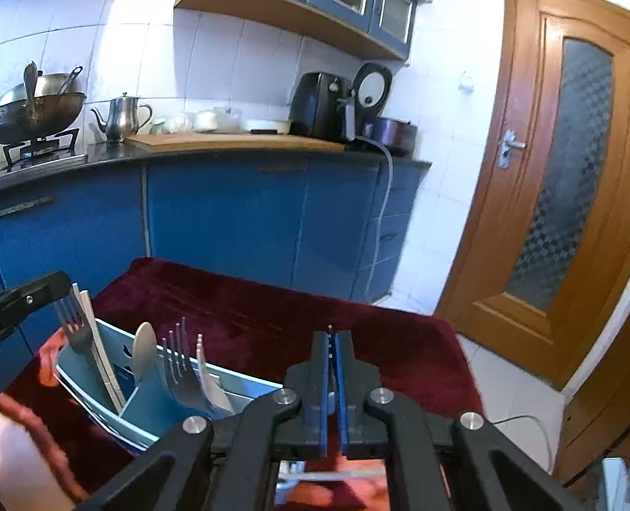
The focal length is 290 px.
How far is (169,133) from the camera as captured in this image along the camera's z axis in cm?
76.5

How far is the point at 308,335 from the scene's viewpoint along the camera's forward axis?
0.386 meters

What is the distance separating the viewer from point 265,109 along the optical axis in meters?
1.173

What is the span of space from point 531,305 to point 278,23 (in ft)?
5.541

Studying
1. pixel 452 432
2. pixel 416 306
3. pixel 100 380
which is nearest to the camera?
pixel 452 432

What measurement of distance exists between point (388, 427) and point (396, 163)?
1.194m

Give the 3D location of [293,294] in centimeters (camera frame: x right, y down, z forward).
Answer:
(-3.4, 6.3, 46.9)

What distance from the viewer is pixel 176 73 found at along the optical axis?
0.835 m

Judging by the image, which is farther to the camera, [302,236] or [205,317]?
[302,236]

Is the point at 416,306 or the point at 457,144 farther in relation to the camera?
the point at 416,306

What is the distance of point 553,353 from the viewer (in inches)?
38.63

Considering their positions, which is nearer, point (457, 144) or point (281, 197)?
point (281, 197)

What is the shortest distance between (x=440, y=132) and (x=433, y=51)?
1.474ft

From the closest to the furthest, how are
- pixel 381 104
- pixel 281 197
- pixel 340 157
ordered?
1. pixel 281 197
2. pixel 340 157
3. pixel 381 104

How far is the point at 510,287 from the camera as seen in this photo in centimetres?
113.0

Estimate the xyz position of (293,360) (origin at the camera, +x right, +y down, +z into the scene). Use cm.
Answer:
(-2.7, 12.8, 34.0)

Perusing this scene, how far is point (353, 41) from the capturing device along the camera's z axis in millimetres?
1088

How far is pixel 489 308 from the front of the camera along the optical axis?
1209 mm

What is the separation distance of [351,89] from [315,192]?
0.517 m

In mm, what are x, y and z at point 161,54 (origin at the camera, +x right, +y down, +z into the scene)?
(-561, -727, 754)

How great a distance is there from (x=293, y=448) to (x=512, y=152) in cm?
135.1

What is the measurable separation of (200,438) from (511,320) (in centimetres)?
146.2

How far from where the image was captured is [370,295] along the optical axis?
148.0 centimetres
